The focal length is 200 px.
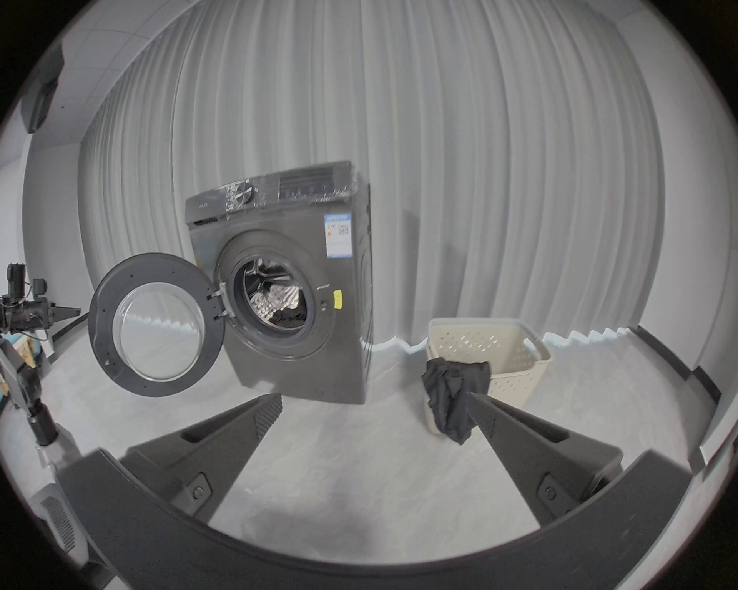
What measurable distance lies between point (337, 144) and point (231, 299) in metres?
0.782

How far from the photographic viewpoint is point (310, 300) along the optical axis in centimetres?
58.2

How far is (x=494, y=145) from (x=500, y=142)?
34mm

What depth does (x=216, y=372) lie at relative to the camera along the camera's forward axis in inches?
34.19

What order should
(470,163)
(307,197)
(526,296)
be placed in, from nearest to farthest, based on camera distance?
(307,197) → (470,163) → (526,296)

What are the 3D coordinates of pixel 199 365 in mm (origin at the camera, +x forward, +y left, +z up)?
(544, 591, -245)

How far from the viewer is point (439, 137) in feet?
2.236

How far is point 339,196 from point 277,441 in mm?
822

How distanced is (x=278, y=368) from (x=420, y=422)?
0.583 meters

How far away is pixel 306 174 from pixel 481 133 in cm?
77.3

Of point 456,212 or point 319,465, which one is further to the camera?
point 456,212

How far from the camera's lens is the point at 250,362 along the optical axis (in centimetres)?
72.5

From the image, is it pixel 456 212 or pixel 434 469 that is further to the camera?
pixel 456 212

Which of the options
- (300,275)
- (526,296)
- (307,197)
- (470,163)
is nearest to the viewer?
(307,197)

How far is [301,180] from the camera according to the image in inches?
17.26

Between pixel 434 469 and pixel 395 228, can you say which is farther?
pixel 395 228

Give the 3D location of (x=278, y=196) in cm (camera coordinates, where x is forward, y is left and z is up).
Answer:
(45.2, 23.2, 25.1)

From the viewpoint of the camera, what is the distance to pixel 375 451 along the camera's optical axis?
568mm

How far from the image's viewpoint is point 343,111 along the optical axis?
0.690 metres

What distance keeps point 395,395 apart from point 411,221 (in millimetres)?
771

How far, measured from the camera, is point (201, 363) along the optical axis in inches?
21.73

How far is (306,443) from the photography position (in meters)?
0.590

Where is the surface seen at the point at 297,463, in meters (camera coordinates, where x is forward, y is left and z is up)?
(0.517, 0.237, -0.559)
